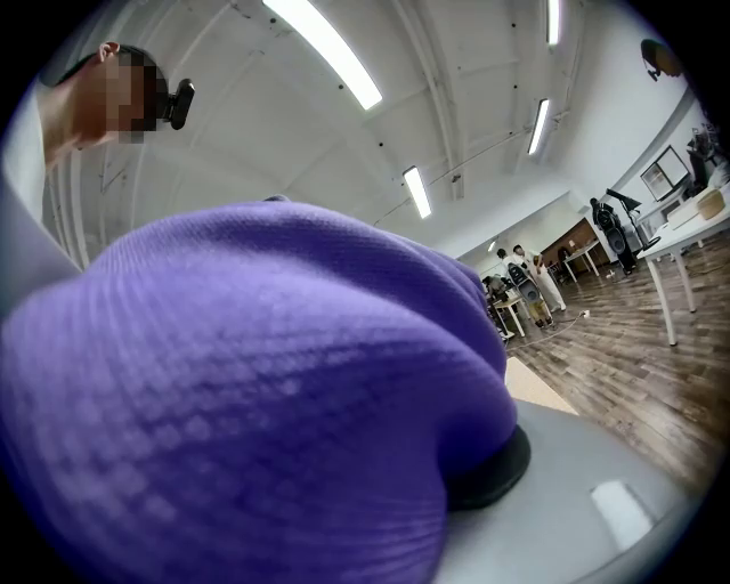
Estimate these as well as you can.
<question>Tell me how far it is between the spot at [389, 142] and the spot at [368, 155].
[A] 54cm
[B] 27cm
[C] 18cm
[D] 38cm</question>
<answer>D</answer>
<question>For the spot at [302, 140] and the spot at [389, 142], which is farther from the camera?
[A] the spot at [302, 140]
[B] the spot at [389, 142]</question>
<answer>B</answer>
<question>Is it the case that the spot at [311, 188] lies farther from the camera than the spot at [348, 144]?
[A] No
[B] Yes</question>
<answer>B</answer>
